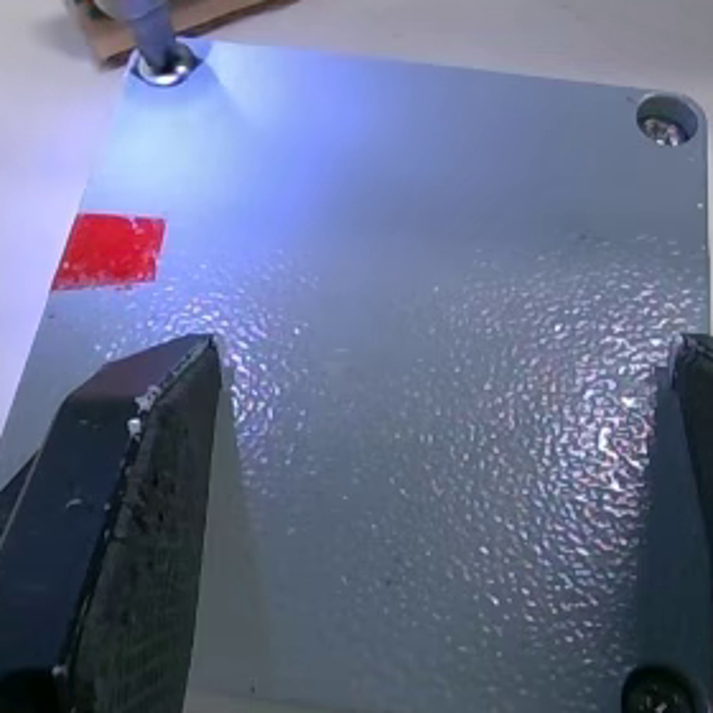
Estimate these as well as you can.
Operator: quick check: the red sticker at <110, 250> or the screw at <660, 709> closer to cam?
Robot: the screw
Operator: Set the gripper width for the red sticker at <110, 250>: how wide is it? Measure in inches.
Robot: 0.4 in
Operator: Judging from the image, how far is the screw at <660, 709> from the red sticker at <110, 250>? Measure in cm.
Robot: 7.2 cm
